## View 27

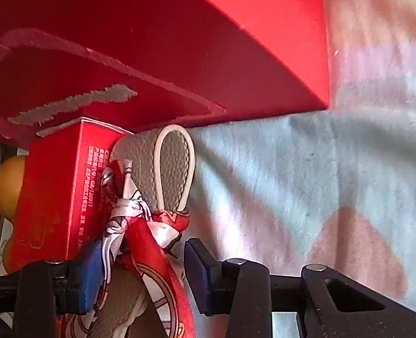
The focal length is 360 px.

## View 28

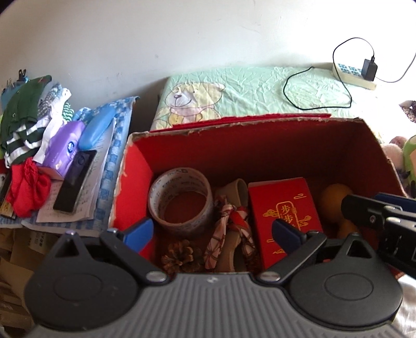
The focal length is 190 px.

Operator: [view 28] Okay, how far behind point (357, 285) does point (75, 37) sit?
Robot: about 31.5 centimetres
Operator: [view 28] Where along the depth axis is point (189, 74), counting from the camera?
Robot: about 51.6 centimetres
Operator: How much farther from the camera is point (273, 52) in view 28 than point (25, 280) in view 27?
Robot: 39.6 centimetres
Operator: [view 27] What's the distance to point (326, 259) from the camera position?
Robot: about 14.5 centimetres
